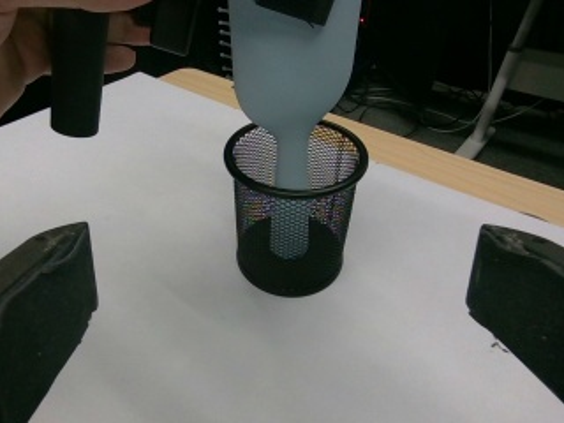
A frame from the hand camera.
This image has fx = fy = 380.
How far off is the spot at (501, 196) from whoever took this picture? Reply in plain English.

It's 0.405 m away.

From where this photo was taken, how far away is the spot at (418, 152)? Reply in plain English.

Somewhere near 0.461 m.

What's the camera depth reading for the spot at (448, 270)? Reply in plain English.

About 0.301 m from the camera.

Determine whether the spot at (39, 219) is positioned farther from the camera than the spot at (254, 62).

Yep

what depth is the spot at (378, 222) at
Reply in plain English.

It's about 0.338 m away.

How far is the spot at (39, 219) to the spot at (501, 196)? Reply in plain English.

I'd say 0.446 m.

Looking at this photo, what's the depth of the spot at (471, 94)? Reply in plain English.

Roughly 1.830 m from the viewpoint.

